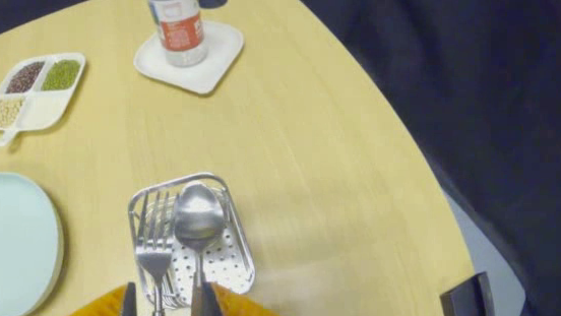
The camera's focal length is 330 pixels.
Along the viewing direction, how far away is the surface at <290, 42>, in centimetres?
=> 46.5 centimetres
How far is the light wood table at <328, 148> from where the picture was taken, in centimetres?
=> 36.7 centimetres
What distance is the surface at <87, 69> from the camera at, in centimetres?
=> 42.1 centimetres
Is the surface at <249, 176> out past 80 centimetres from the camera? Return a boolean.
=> False
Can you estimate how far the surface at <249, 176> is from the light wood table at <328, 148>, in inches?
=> 3.8 inches
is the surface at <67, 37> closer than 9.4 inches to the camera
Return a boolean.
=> False
